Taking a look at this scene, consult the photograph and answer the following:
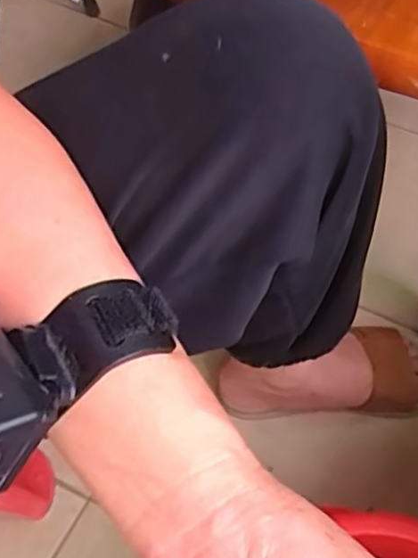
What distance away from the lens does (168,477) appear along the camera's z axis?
23.6 centimetres

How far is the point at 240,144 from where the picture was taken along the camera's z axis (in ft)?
0.858

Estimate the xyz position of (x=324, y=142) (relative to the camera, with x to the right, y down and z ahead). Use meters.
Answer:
(0.050, -0.060, 0.262)

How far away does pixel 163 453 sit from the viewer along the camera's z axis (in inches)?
9.34

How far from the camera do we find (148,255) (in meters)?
0.298

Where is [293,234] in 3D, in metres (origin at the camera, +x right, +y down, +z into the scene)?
(0.039, -0.021, 0.284)

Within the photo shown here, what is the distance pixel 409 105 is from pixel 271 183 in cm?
68.5

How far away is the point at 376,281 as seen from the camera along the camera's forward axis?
736mm

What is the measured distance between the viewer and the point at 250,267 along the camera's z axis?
11.72 inches

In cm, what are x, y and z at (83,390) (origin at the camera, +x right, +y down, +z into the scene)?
(-4.3, 3.9, 24.4)

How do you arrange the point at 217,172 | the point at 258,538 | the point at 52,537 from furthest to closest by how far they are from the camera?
the point at 52,537, the point at 217,172, the point at 258,538

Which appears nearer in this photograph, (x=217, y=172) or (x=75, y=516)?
(x=217, y=172)

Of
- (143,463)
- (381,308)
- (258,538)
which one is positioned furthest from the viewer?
(381,308)

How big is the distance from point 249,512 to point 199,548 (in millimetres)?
21

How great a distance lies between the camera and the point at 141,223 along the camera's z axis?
29.2 cm

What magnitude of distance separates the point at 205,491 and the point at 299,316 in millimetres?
182

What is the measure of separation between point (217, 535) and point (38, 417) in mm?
70

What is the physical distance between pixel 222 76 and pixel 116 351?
11.7 cm

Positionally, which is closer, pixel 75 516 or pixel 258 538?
pixel 258 538

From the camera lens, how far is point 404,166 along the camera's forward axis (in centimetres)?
86.4

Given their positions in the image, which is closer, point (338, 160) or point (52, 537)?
point (338, 160)

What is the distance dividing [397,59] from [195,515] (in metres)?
0.281

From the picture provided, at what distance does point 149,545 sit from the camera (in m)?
0.239
